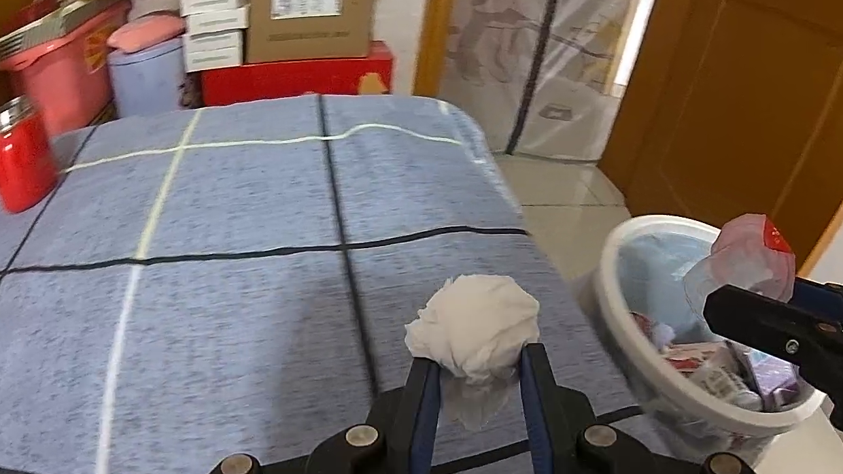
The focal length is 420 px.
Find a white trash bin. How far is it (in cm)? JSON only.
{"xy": [648, 254], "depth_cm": 39.4}
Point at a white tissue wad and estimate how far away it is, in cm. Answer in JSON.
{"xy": [474, 328], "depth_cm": 11.2}
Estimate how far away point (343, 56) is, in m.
0.721
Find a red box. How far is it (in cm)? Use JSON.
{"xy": [293, 76], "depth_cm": 69.5}
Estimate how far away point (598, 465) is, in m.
0.071
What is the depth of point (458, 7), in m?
1.108
